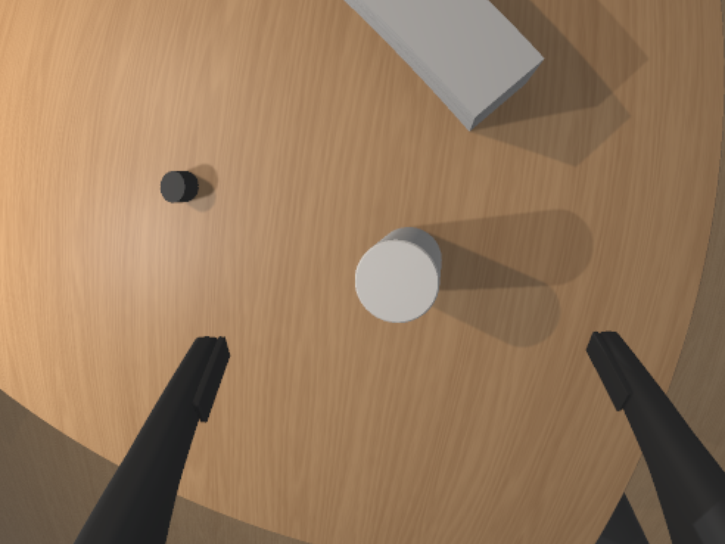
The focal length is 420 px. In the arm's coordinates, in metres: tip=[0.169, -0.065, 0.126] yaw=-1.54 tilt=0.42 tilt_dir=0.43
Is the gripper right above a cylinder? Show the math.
Cylinder: pixel (400, 276)
Going straight down, the gripper lands at: (429, 283)
Error right in the picture ≈ -0.012 m
Error up in the picture ≈ 0.003 m
Picture right, in the arm's axes = (cos(yaw), sin(yaw)) = (cos(-1.54), sin(-1.54)) = (0.031, -1.000)
Picture up, in the arm's axes = (-sin(yaw), cos(yaw)) = (1.000, 0.031)
Move = error right · picture right + error up · picture up = -0.012 · (0.031, -1.000) + 0.003 · (1.000, 0.031) = (0.003, 0.012) m
Goal = tip + move = (0.169, -0.065) + (0.003, 0.012) = (0.172, -0.053) m
Length of the move = √(0.003² + 0.012²) = 0.012 m
Lined up (within 0.02 m)? 0.012 < 0.02, so yes
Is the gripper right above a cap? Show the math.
Cap: pixel (179, 186)
Going straight down, the gripper lands at: (429, 283)
Error right in the picture ≈ -0.147 m
Error up in the picture ≈ 0.041 m
Picture right, in the arm's axes = (cos(yaw), sin(yaw)) = (cos(-1.54), sin(-1.54)) = (0.031, -1.000)
Picture up, in the arm's axes = (-sin(yaw), cos(yaw)) = (1.000, 0.031)
Move = error right · picture right + error up · picture up = -0.147 · (0.031, -1.000) + 0.041 · (1.000, 0.031) = (0.036, 0.148) m
Goal = tip + move = (0.169, -0.065) + (0.036, 0.148) = (0.205, 0.083) m
Length of the move = √(0.036² + 0.148²) = 0.152 m
Lined up (within 0.02 m)? 0.152 ≥ 0.02, so no
